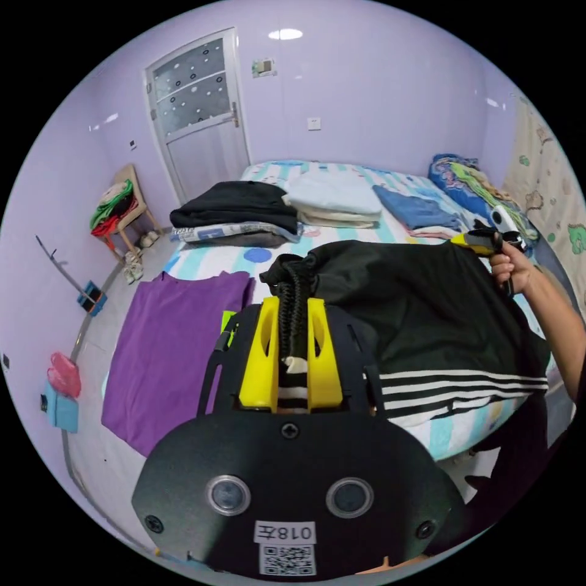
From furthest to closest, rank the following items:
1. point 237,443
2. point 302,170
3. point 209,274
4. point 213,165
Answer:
point 213,165
point 302,170
point 209,274
point 237,443

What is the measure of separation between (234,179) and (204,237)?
56.64 inches

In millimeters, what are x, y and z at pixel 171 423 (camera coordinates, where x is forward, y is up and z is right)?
(198, -223, -212)

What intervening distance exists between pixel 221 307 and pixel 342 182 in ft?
2.197

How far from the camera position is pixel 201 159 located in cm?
130.9

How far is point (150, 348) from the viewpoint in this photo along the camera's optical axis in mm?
279

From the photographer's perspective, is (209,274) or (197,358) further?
(209,274)

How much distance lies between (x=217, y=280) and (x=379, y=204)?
58.4 centimetres

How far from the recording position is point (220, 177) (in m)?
1.477

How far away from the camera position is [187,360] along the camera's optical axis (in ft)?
0.880

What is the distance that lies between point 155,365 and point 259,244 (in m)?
0.423

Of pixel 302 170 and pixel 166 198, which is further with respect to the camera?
pixel 166 198

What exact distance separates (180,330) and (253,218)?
36.7 cm

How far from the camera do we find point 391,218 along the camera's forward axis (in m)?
0.641

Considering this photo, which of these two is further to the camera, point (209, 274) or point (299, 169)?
point (299, 169)

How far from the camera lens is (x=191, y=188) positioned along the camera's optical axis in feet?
5.151

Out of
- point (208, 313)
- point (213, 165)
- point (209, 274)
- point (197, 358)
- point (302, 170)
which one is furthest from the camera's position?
point (213, 165)

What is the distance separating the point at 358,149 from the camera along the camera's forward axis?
1.151m

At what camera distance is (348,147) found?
45.50 inches

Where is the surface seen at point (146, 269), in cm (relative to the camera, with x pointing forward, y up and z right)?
(161.9, 29.3, -177.0)

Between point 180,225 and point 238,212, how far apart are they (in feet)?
0.661

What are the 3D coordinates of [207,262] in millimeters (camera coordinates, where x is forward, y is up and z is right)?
(484, 94, -259)

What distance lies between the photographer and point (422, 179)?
1.121 meters
